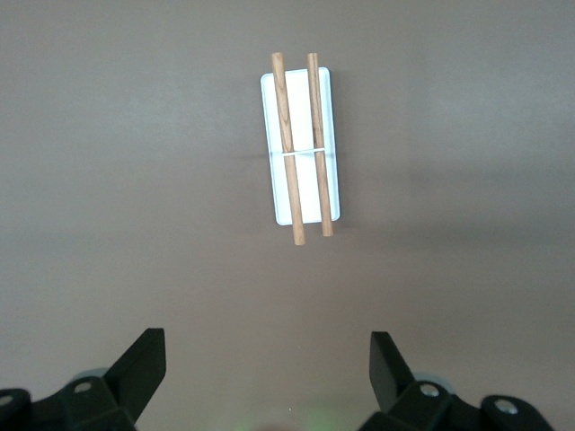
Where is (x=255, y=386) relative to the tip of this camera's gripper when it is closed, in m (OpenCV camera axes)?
(-0.057, 0.260, 0.503)

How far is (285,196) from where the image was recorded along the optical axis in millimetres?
565

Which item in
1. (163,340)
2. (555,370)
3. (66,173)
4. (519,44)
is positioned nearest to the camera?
(163,340)

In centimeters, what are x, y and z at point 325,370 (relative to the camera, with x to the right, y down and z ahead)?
(6.6, 28.5, 65.3)

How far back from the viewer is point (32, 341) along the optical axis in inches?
26.22

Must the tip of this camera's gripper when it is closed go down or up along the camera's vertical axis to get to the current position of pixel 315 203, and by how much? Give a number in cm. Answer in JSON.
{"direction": "up", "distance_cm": 8.7}

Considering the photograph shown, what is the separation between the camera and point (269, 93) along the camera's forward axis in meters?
0.53

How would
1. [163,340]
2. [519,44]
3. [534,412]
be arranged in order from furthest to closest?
[519,44]
[163,340]
[534,412]

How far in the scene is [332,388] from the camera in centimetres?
66.1

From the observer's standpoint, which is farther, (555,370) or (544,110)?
(555,370)

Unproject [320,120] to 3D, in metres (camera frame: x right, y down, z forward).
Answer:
(0.039, -0.129, 0.457)

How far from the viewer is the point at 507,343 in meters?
0.62

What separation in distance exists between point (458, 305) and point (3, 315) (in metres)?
0.84

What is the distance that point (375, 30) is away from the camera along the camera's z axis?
0.52 meters

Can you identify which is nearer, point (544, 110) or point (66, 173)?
point (544, 110)

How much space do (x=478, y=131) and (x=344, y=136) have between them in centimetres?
21.1

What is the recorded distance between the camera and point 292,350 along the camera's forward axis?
647mm

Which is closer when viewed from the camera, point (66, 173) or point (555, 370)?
point (66, 173)

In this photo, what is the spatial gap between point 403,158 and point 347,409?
0.48 metres

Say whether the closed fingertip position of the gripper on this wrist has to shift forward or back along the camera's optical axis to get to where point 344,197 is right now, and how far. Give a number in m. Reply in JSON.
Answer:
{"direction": "forward", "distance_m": 0.416}

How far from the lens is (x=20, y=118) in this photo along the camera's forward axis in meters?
0.57

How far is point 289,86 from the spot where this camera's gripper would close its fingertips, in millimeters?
452

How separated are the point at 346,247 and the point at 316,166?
0.602 feet

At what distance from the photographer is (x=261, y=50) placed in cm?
53.5

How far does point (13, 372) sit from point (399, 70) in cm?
90.1

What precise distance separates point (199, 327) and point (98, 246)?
23.3 cm

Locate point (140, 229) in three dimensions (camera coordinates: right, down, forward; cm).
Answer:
(-26.2, 1.8, 60.8)
